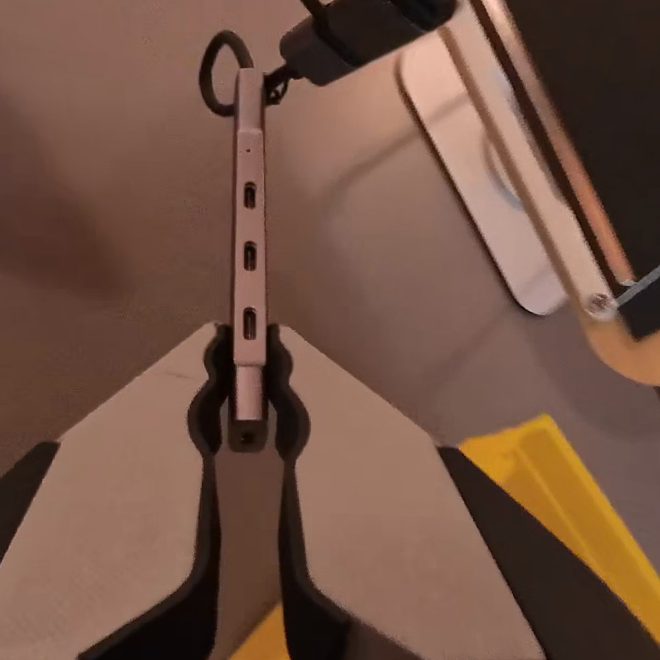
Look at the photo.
the surface at (321, 601) camera range: 2.7 inches
lens-to-surface at (521, 639) distance: 2.6 inches
estimated depth of the surface at (85, 9): 13.3 inches
farther of the surface at (379, 46) and the surface at (644, 173): The surface at (644, 173)
the surface at (521, 639) ↔ the surface at (379, 46) distance: 4.7 inches
